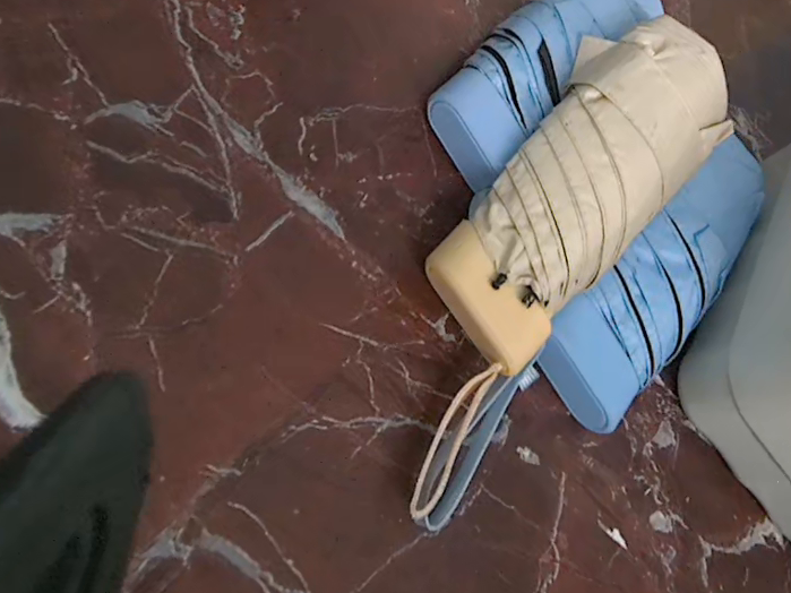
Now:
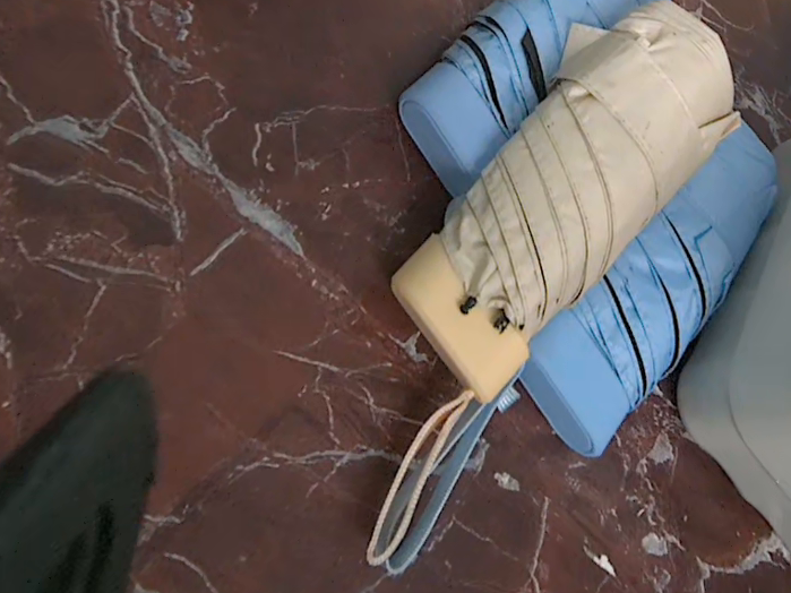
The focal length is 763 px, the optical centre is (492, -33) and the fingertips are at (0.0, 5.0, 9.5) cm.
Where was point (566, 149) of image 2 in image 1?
[583, 144]
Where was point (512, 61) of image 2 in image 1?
[529, 68]
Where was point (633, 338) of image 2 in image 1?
[641, 323]
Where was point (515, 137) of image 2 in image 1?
[536, 134]
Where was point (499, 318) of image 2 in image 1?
[527, 294]
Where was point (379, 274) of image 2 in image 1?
[411, 259]
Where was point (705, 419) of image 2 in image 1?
[707, 404]
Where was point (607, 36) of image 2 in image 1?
[615, 47]
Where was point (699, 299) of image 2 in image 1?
[699, 290]
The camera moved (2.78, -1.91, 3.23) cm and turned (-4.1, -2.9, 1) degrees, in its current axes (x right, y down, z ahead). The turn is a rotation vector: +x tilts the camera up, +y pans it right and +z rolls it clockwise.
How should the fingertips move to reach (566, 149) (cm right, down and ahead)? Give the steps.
Match in image 1: (583, 144)
Lens distortion: small
Without the rotation = (583, 144) rotated by (4.1, 2.9, -1) degrees = (624, 86)
Disparity in y = 86 - 149 = -63 px
Pixels from centre = 86 - (-33) = 119 px
Depth = (focal length · move down - pixels from centre · move ahead) / disparity = (763 · (-1.91) - 119 · 3.23) / (-63) = (-1457.33 - 384.37) / (-63) = -1841.7 / (-63) = 29.2 cm
Right of the camera ≈ 2.8 cm
Down from the camera ≈ 6.5 cm
Offset = (right, down, depth) - fingertips = (2.8, 6.5, 29.2) - (0.0, 5.0, 9.5) = (2.8, 1.5, 19.7) cm
Would closing now pinch that exact spot? no
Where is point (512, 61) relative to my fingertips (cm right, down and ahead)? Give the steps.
Match in image 1: (529, 68)
Lens distortion: small
Without the rotation = (529, 68) rotated by (4.1, 2.9, -1) degrees = (569, 12)
Disparity in x = 569 - 512 = 57 px
Pixels from centre = 569 - 492 = 77 px
Depth = (focal length · move right - pixels from centre · move ahead) / disparity = (763 · 2.78 - 77 · 3.23) / 57 = (2121.14 - 248.71) / 57 = 1872.43 / 57 = 32.8 cm
Right of the camera ≈ 0.8 cm
Down from the camera ≈ 3.8 cm
Offset = (right, down, depth) - fingertips = (0.8, 3.8, 32.8) - (0.0, 5.0, 9.5) = (0.8, -1.2, 23.3) cm
Would closing now pinch that exact spot? no
